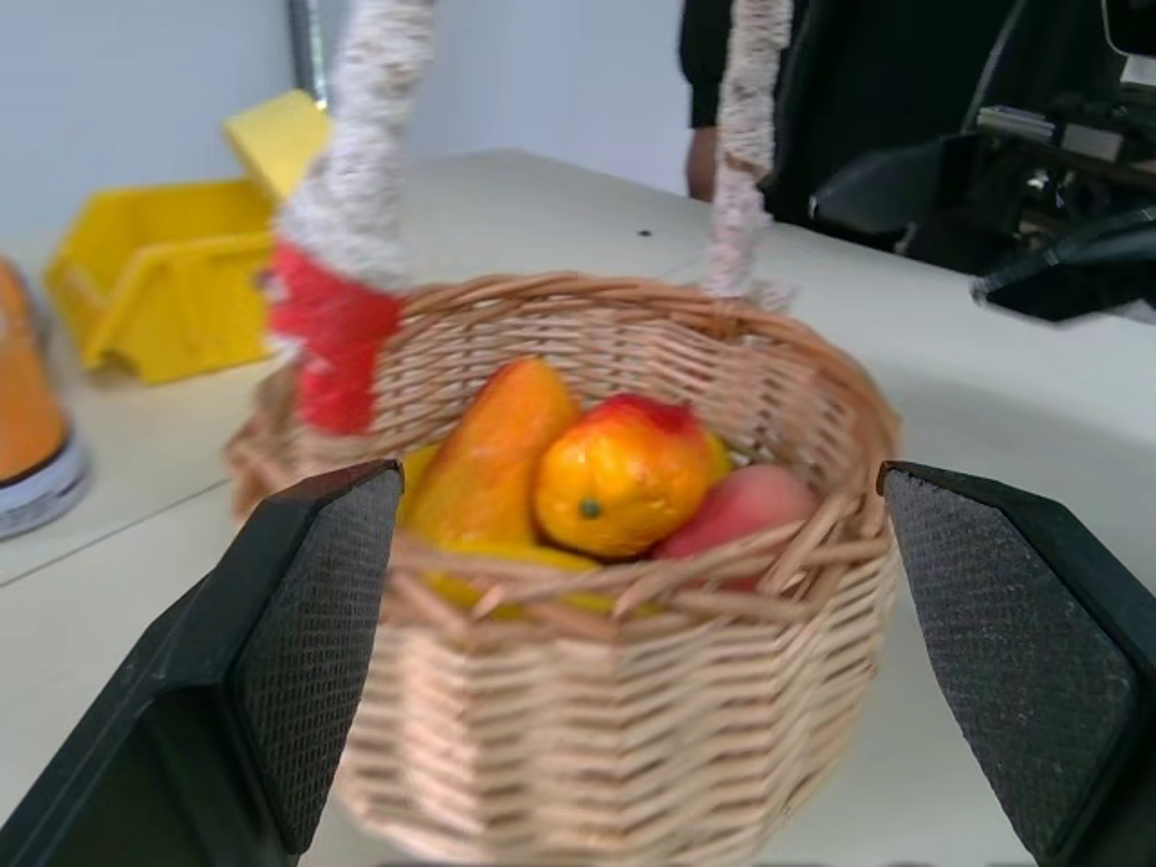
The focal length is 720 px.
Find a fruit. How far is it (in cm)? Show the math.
Pixel: (624, 477)
Opposite edges: (545, 534), (697, 423)
Apparent size = √((697 − 545)² + (534 − 423)²) = 188 px
Physical size ≈ 6.1 cm
Distance = focal length × physical size ÷ apparent size = 720 × 6.1 ÷ 188 = 23.4 cm
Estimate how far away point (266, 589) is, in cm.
6.4
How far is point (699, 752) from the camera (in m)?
0.17
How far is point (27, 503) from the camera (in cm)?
29.3
